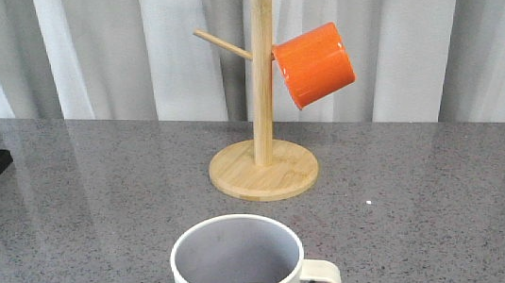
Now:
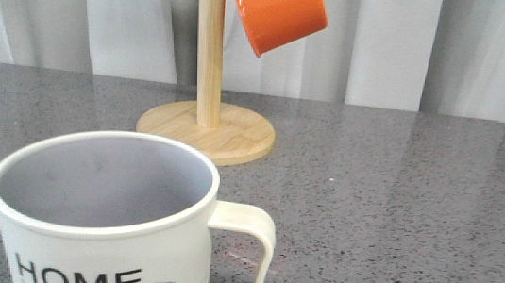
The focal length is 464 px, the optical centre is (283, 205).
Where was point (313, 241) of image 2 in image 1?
[360, 260]
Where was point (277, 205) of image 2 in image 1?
[328, 231]
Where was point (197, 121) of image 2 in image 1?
[255, 161]
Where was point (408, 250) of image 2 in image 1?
[434, 260]
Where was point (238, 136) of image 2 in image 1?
[289, 171]
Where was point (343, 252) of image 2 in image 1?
[383, 267]
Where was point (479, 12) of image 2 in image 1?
[484, 34]
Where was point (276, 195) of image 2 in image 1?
[326, 222]
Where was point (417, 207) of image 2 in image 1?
[440, 220]
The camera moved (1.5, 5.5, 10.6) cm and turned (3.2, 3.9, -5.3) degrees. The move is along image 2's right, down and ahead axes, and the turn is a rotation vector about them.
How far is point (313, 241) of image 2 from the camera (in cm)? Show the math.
Match in image 1: (360, 260)
Lens distortion: small
Without the rotation = (360, 260) rotated by (-3.2, -3.9, 5.3) degrees = (322, 291)
Disparity in y = 291 - 241 = 50 px
Pixels from centre = 291 - 205 = 86 px
Depth = (focal length * move down - pixels from centre * move ahead) / disparity = (464 * 5.5 - 86 * 10.6) / 50 = (2552 - 911.6) / 50 = 1640.4 / 50 = 32.8 cm
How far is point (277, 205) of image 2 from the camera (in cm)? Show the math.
Match in image 1: (328, 231)
Lens distortion: small
Without the rotation = (328, 231) rotated by (-3.2, -3.9, 5.3) degrees = (293, 260)
Disparity in y = 260 - 205 = 55 px
Pixels from centre = 260 - 205 = 55 px
Depth = (focal length * move down - pixels from centre * move ahead) / disparity = (464 * 5.5 - 55 * 10.6) / 55 = (2552 - 583) / 55 = 1969 / 55 = 35.8 cm
